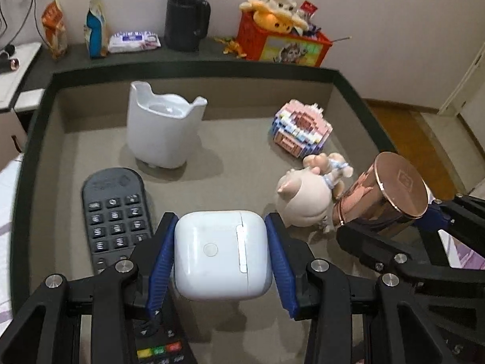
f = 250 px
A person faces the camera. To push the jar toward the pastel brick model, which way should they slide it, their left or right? right
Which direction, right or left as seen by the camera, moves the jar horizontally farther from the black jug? right
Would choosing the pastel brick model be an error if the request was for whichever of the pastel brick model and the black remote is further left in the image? yes
